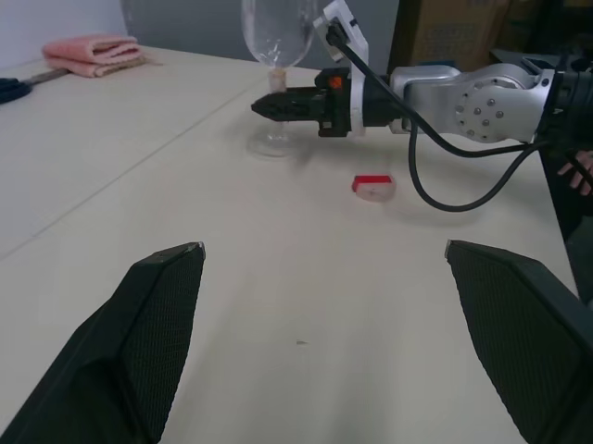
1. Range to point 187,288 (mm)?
about 89 millimetres
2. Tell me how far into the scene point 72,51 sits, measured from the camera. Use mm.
about 545 millimetres
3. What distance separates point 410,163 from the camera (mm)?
about 301 millimetres
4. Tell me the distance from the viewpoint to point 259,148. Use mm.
about 398 millimetres
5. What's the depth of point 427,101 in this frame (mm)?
about 313 millimetres
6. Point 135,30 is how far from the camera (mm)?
about 781 millimetres
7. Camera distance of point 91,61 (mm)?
about 544 millimetres
